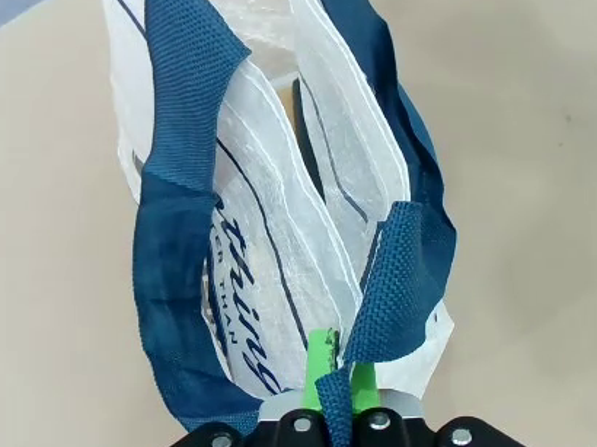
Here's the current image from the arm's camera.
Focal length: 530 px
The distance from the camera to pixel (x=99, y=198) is 396 millimetres.
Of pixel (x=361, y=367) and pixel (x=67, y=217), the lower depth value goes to pixel (x=361, y=367).
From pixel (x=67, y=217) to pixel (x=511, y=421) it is 401 millimetres.
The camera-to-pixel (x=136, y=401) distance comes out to 388 millimetres.
